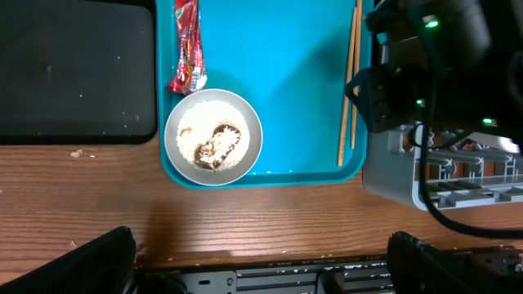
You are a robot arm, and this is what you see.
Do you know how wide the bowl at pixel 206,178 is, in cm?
Best guess: 12.3 centimetres.
